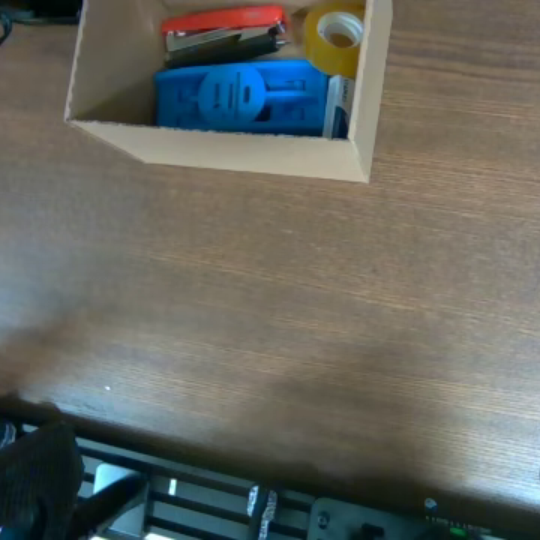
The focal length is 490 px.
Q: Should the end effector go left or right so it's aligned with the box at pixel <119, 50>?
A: I'd say left.
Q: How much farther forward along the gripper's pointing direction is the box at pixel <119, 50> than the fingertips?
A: That'd be 0.318 m.
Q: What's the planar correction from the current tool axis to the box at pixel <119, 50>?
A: Go 0.146 m to the left and 0.070 m up.
